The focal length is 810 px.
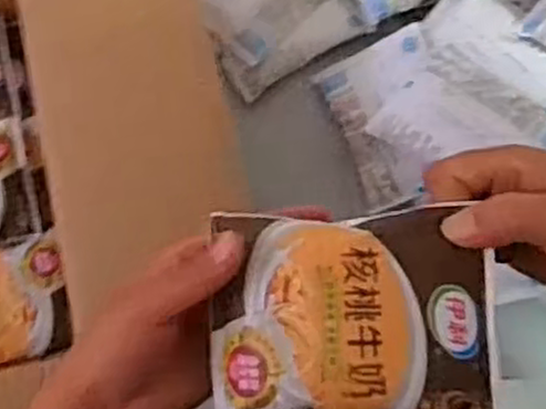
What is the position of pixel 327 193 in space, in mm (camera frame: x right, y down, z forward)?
(46, -10, 694)

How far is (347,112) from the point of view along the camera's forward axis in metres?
0.684

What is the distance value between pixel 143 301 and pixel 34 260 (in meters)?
0.276

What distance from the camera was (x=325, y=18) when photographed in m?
0.700

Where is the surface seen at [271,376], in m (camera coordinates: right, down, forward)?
(-0.001, 0.079, 0.385)

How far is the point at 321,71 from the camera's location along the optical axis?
0.697 m

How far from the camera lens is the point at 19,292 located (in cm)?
62.1

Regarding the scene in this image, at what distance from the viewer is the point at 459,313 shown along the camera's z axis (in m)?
0.372

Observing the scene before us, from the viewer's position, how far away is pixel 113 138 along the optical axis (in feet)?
1.904

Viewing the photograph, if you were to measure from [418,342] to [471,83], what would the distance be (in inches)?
13.20

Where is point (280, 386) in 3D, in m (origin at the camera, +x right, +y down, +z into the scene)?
(0.003, 0.083, 0.384)

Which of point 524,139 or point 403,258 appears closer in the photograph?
point 403,258

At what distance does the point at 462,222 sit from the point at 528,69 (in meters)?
0.336

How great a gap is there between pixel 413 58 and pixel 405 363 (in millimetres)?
362

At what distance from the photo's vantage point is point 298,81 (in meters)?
0.703

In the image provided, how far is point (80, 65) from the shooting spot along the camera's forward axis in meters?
0.566

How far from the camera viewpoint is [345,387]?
1.230 feet

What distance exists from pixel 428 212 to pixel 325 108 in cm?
33.1

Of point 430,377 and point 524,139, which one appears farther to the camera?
point 524,139

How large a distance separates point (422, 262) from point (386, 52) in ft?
1.122
